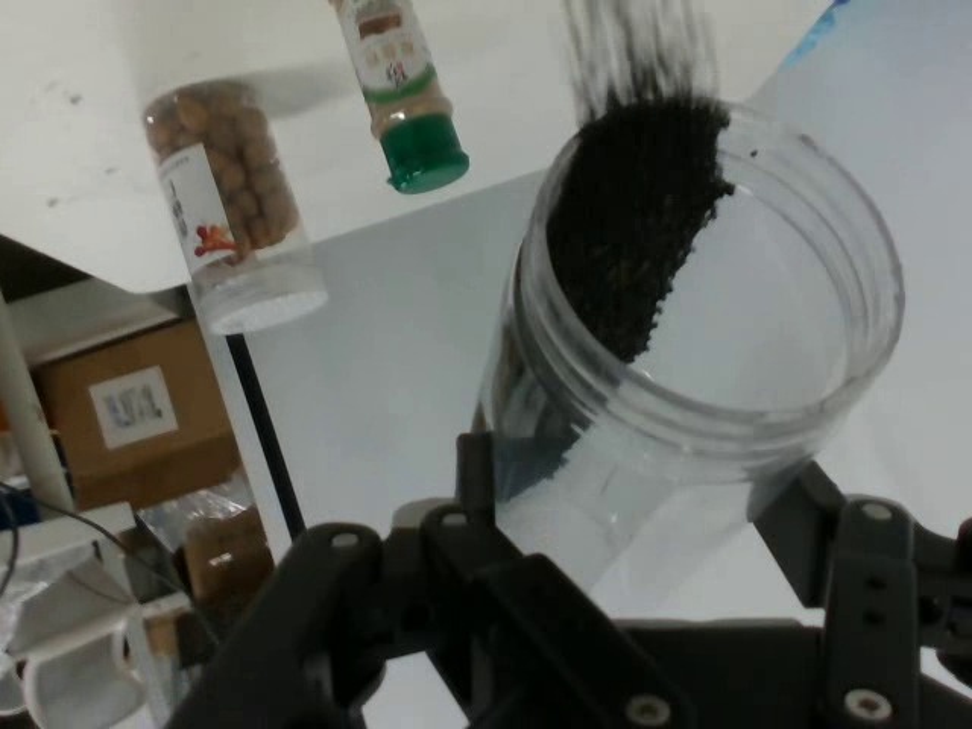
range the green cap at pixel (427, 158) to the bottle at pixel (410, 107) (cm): 2.3
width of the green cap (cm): 3.2
